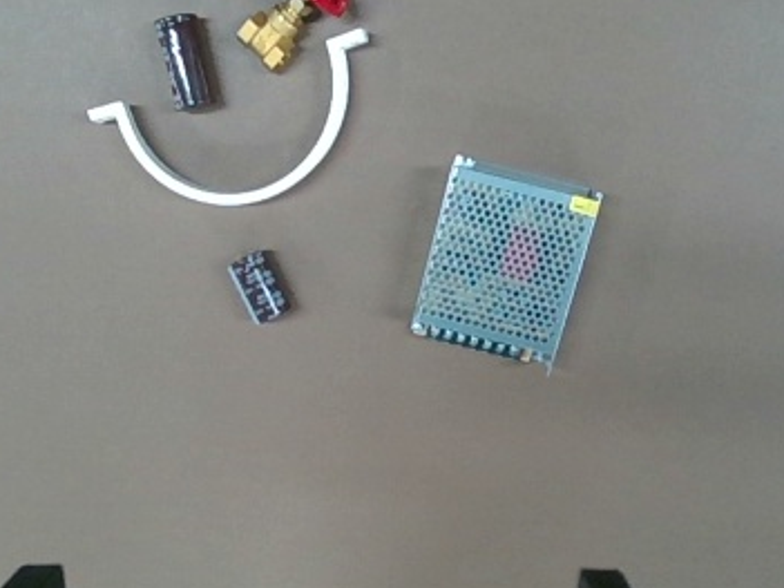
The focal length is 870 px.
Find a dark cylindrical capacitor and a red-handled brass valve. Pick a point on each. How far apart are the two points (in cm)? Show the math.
Dark cylindrical capacitor: at (182, 39), depth ~ 57.6 cm
Red-handled brass valve: at (271, 32), depth ~ 57.6 cm
Gap across the image ~ 6.0 cm
Depth gap = 57.6 - 57.6 = 0.0 cm
Total distance = sqrt(gap across the image**2 + depth gap**2) = sqrt(6.0**2 + 0.0**2) = 6.0 cm
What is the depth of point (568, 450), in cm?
64.5
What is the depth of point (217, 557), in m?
0.678
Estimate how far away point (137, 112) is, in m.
0.614
